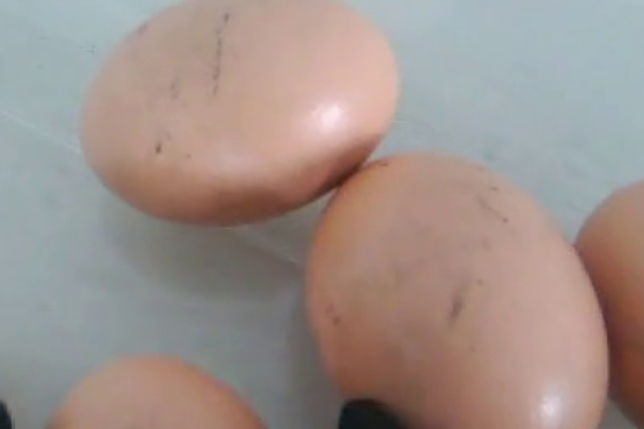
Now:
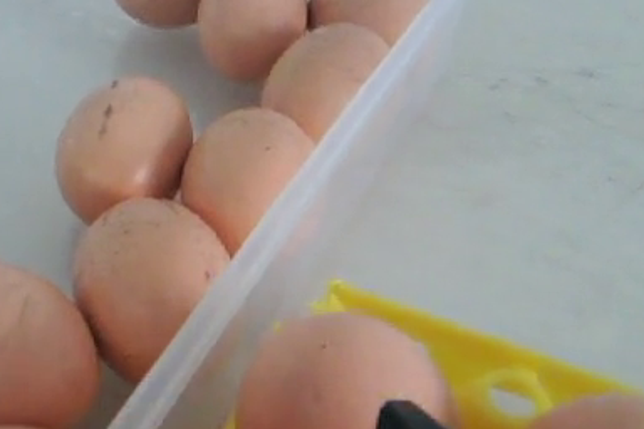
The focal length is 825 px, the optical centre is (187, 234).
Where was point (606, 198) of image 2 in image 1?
out of view
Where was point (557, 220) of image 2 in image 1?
out of view
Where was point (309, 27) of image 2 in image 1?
hidden
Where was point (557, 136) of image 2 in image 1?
out of view
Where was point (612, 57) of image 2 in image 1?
out of view
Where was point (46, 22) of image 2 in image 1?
out of view
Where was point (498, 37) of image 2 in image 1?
out of view
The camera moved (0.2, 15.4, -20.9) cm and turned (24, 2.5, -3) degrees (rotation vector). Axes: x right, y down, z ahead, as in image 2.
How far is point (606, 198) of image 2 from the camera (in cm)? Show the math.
In image 1: out of view, so can't triangulate
Depth by eye: about 29.1 cm
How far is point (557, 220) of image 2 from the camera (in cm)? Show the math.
In image 1: out of view, so can't triangulate
Depth by eye: about 28.3 cm
